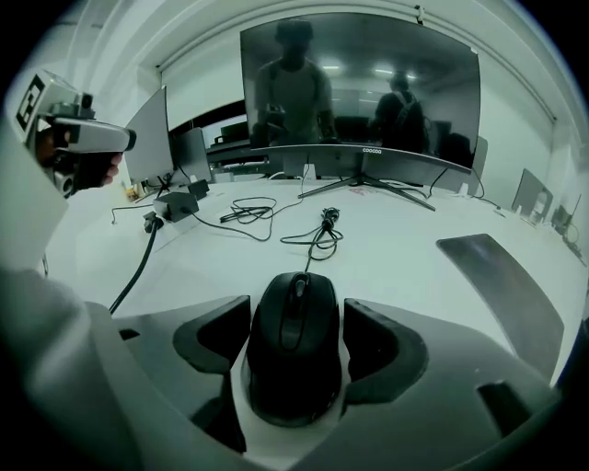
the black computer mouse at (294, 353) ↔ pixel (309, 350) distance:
1.0 centimetres.
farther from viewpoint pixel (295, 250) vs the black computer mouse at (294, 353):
Pixel (295, 250).
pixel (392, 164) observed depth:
38.5 centimetres.
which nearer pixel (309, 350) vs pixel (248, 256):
Pixel (309, 350).
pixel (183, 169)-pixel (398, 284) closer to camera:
Pixel (398, 284).
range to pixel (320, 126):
27.9 centimetres.
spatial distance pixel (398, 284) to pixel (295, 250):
12.2 centimetres.
